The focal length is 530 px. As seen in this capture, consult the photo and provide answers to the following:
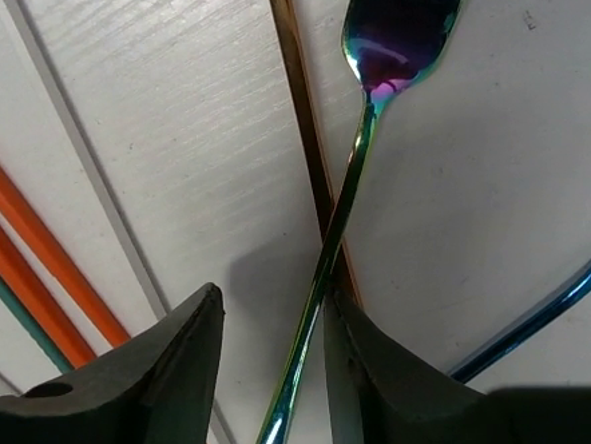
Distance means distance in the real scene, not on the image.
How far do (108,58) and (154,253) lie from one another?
56 mm

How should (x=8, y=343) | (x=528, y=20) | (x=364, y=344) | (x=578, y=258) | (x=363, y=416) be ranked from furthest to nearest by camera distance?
(x=8, y=343) > (x=578, y=258) > (x=528, y=20) > (x=364, y=344) > (x=363, y=416)

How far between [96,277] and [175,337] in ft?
0.236

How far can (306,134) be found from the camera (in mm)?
136

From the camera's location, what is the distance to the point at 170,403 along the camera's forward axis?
0.281ft

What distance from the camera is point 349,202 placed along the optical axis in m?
0.142

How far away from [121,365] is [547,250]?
0.378 ft

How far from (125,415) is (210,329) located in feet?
0.197

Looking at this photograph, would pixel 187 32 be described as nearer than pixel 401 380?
No

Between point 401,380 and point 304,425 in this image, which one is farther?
point 304,425

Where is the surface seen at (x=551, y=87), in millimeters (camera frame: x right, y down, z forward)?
(61, -32, 126)

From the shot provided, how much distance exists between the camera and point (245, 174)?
0.468 ft

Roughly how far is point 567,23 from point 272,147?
75 mm

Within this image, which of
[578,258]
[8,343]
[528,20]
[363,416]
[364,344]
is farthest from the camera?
[8,343]

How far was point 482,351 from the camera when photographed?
16.0 centimetres

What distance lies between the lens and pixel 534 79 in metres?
0.125

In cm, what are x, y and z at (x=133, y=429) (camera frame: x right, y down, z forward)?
(-2.1, 2.7, 6.7)

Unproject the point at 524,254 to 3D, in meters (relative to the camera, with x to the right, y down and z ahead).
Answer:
(0.064, 0.009, 0.145)

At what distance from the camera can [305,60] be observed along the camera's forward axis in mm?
128

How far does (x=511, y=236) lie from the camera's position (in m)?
0.143

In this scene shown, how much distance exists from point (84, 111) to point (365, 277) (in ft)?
0.295

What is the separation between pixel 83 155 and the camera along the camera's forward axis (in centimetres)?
14.4

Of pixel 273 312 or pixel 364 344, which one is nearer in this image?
pixel 364 344
